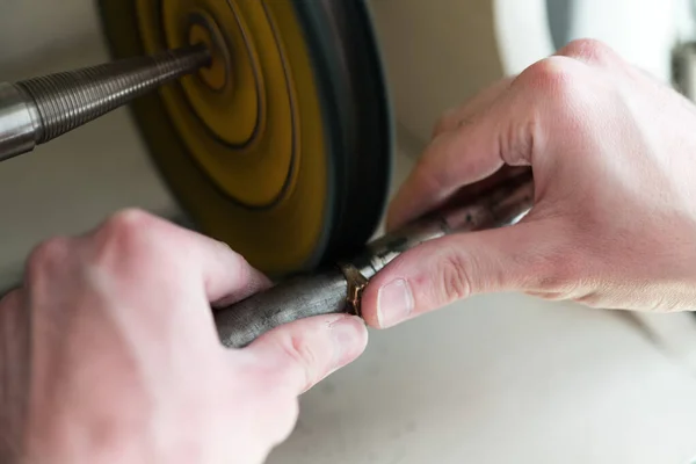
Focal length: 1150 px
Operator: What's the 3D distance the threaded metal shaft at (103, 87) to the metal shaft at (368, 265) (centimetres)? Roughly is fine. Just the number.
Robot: 12
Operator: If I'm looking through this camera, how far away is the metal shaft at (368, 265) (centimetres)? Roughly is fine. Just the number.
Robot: 41
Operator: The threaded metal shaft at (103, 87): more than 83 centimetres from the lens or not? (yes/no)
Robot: No.
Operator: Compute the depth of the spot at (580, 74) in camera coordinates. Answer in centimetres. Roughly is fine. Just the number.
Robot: 42
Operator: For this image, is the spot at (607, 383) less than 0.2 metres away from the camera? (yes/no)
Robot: No.
